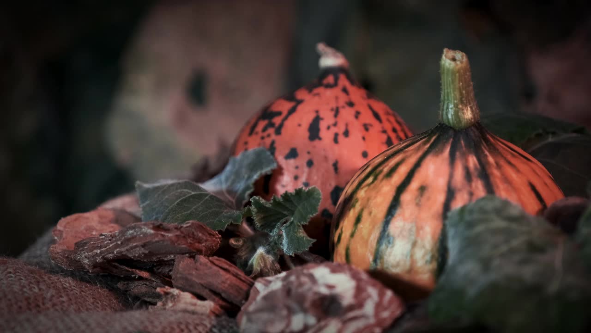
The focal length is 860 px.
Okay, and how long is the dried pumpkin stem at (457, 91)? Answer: 3.6cm
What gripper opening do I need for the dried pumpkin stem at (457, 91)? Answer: 1.5cm
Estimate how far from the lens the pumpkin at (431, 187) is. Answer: 38.2cm
